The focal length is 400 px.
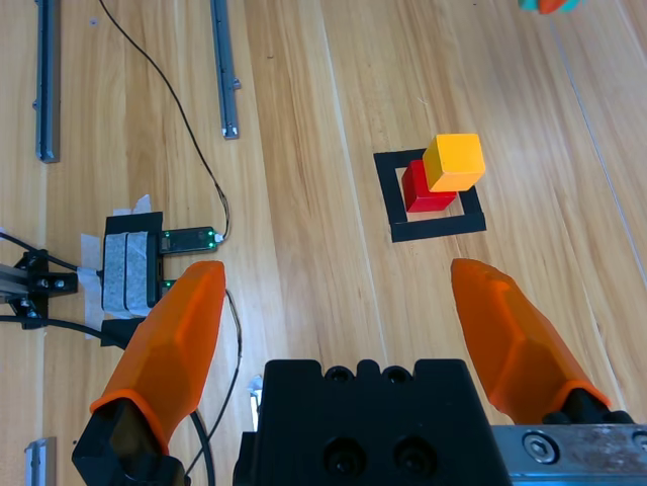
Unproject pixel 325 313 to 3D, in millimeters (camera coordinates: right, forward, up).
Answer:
(2, 386, -60)

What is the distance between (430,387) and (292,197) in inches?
13.81

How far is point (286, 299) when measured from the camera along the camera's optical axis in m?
0.388

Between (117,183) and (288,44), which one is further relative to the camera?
(288,44)

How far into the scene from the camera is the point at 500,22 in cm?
48.7

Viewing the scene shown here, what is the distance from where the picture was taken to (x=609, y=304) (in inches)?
15.82

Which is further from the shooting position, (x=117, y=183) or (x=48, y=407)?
(x=117, y=183)

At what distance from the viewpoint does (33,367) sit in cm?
36.0

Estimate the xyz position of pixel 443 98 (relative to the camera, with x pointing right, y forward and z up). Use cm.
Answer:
(13.8, 45.5, 17.6)

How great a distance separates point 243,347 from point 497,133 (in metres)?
0.361

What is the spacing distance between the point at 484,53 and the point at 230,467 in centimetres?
52.6

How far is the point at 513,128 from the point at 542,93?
64 millimetres

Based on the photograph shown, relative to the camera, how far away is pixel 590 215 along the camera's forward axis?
16.78 inches

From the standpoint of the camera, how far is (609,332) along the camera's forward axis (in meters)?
0.394

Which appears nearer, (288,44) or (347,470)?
(347,470)

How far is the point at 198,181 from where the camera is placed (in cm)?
41.3

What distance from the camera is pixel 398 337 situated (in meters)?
0.383

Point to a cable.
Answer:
(196, 145)
